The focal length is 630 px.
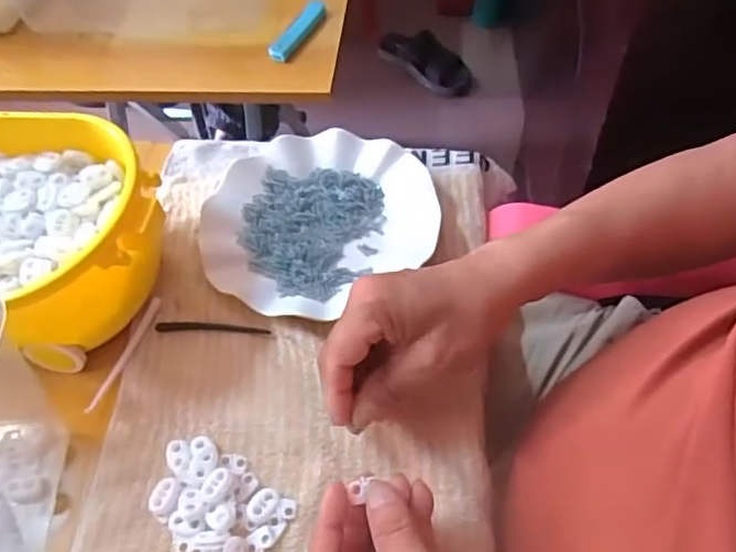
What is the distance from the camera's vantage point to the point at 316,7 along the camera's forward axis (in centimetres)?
67.5

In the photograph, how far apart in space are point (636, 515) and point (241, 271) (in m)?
0.307

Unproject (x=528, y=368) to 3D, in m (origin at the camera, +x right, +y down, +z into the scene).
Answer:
(0.124, 0.071, 0.481)

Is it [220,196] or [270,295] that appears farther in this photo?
[220,196]

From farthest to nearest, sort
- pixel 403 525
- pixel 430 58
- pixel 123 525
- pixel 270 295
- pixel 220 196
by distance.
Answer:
pixel 430 58
pixel 220 196
pixel 270 295
pixel 123 525
pixel 403 525

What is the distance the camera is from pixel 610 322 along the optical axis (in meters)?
0.491

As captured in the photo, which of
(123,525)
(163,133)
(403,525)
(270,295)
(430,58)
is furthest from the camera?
(430,58)

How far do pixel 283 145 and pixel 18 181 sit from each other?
0.208m

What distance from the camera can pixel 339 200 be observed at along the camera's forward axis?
1.702 ft

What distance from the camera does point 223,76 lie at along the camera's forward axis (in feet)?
2.087

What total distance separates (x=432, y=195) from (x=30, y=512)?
362 millimetres

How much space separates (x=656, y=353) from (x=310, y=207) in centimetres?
28.7

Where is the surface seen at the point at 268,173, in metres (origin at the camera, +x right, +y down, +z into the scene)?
(-0.085, -0.088, 0.534)

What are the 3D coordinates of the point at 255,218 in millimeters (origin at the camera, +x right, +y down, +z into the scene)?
(-90, -46, 503)

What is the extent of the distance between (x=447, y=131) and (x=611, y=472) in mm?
1070

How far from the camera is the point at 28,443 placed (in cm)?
40.5

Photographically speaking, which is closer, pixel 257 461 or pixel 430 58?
pixel 257 461

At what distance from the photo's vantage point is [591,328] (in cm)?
49.1

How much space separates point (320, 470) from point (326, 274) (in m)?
0.146

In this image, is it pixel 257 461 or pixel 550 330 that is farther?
pixel 550 330

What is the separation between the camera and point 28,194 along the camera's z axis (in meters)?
0.454

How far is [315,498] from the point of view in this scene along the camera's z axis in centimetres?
38.3

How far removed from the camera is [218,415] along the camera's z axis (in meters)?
0.418
